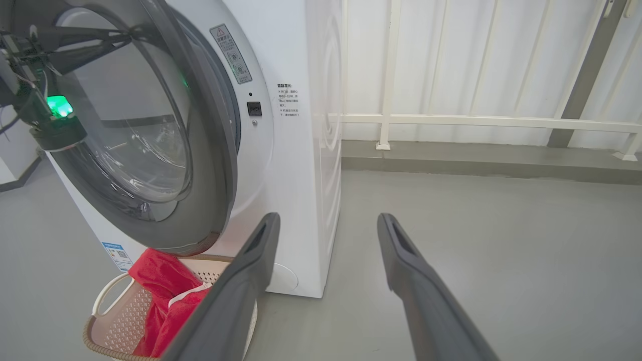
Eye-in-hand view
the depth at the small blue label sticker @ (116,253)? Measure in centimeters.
62.6 cm
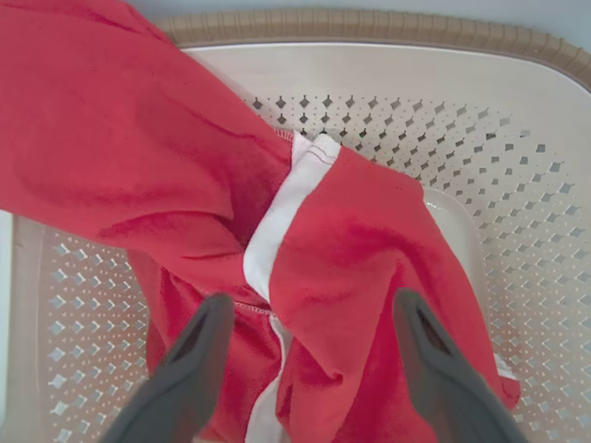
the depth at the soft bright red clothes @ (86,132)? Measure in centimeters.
15.1 cm
